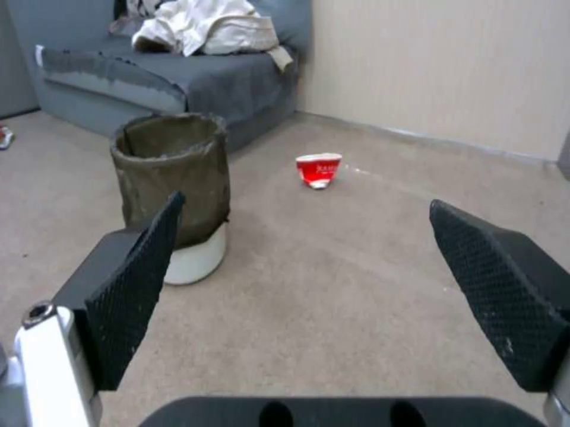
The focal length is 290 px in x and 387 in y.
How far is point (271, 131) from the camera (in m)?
1.483
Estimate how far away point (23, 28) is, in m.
1.542
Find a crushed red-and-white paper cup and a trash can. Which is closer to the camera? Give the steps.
Crushed red-and-white paper cup: pixel (317, 168), depth ≈ 102.6 cm
Trash can: pixel (193, 168), depth ≈ 58.7 cm
Compare the depths: 58.7 < 102.6
Closer to the camera: trash can
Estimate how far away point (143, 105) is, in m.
1.141
